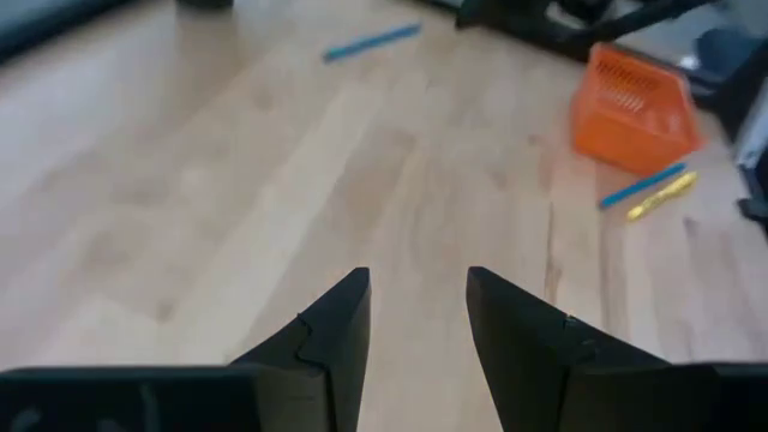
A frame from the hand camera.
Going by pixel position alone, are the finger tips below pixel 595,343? No.
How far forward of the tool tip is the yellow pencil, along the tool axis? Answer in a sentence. For the fingertips to be even with the yellow pencil, the arm must advance 12.0 in.
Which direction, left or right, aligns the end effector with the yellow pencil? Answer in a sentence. The lateral correction needed for the yellow pencil is to the right.
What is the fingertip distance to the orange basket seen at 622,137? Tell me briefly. Distance from the fingertips to the orange basket: 14.9 in.
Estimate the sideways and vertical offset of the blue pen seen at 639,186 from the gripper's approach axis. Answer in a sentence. In gripper coordinates, pointing the fingers straight at the blue pen seen at 639,186 calls for a shift of 9.9 in to the right and 2.0 in down.
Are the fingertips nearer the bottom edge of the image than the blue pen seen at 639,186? Yes.
